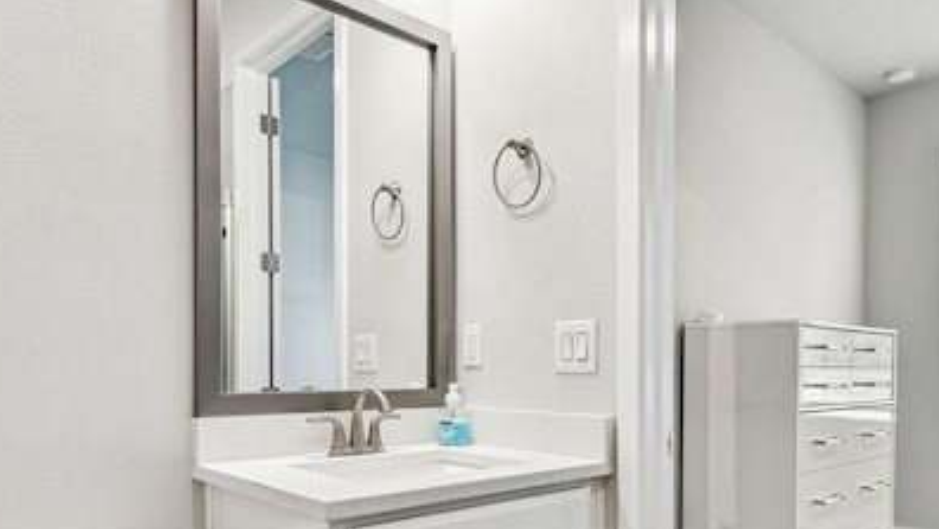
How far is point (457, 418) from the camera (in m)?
1.846
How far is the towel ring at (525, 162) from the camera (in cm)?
173.7
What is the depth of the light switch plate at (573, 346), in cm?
162.7
